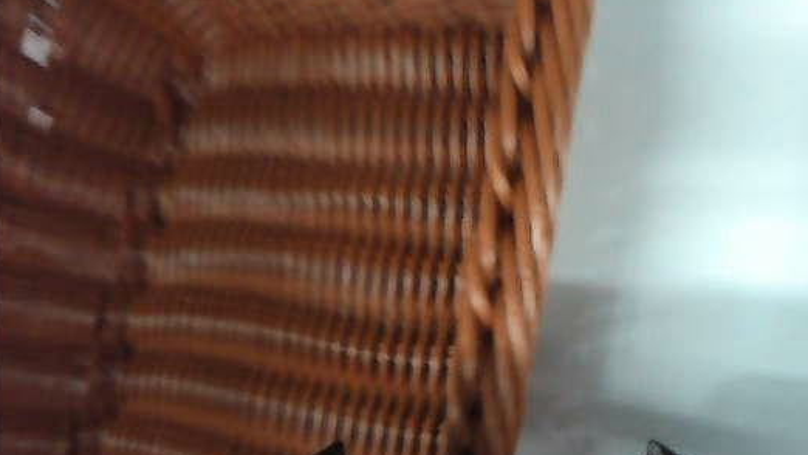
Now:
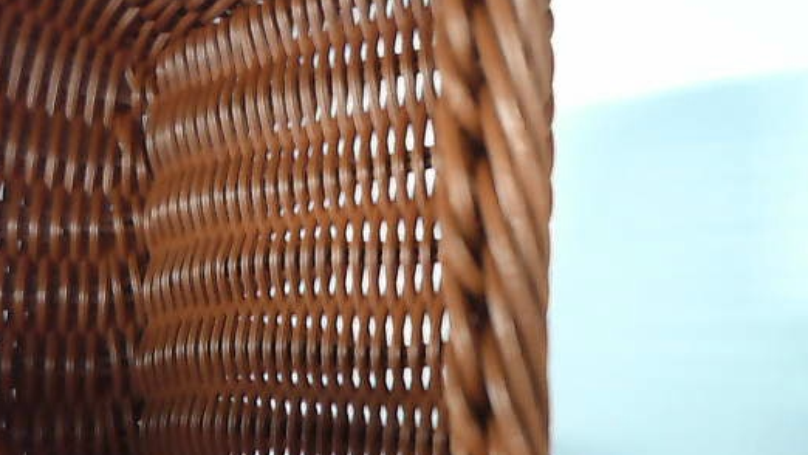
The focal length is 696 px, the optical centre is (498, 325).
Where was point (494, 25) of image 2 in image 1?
moved
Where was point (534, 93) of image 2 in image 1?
moved
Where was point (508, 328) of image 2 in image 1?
moved
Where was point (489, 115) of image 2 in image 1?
moved
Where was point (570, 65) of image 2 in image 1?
out of view
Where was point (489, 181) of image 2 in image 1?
moved
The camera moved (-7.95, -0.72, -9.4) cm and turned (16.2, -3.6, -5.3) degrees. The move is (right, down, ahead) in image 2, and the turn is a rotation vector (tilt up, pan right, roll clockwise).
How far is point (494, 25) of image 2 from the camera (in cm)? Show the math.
Match in image 1: it moved, so can't triangulate
Depth by eye ≈ 8.4 cm
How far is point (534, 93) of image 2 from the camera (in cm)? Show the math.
Match in image 1: it moved, so can't triangulate
Depth by eye ≈ 8.4 cm
